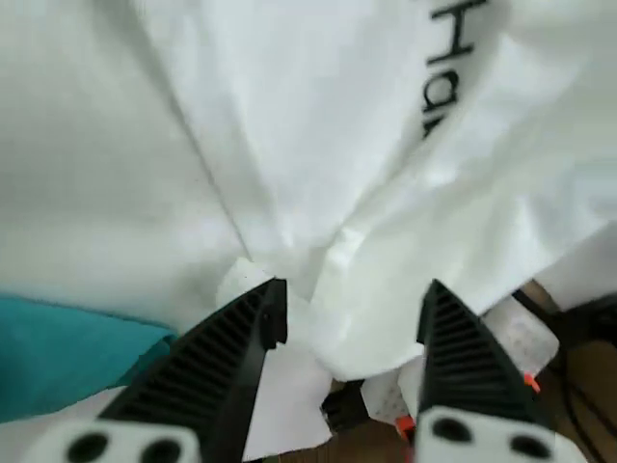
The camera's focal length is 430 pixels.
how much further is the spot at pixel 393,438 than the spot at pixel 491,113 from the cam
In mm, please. Roughly 121 millimeters.
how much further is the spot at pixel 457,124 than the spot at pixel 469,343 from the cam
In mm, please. Roughly 50 millimeters.
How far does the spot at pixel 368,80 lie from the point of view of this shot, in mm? I'd say 133 millimeters.
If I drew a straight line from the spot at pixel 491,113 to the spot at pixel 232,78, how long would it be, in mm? Straight line: 87 millimeters.
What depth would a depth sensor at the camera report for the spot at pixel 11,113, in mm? The depth is 116 millimeters.
